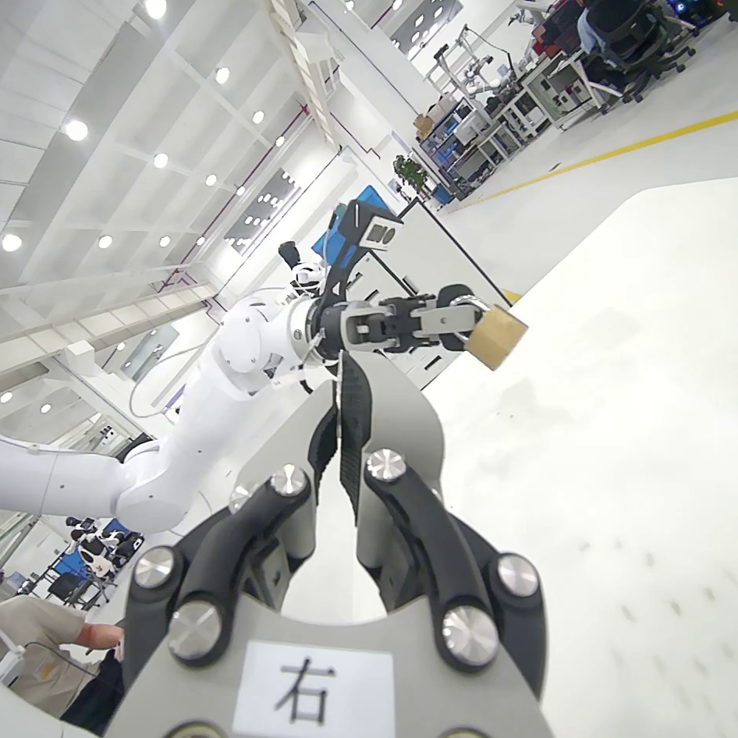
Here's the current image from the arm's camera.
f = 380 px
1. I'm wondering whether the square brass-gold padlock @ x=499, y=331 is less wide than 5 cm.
yes
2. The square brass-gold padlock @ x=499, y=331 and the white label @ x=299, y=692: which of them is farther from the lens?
the square brass-gold padlock
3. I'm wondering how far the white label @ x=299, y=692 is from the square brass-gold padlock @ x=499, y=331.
~11.5 in
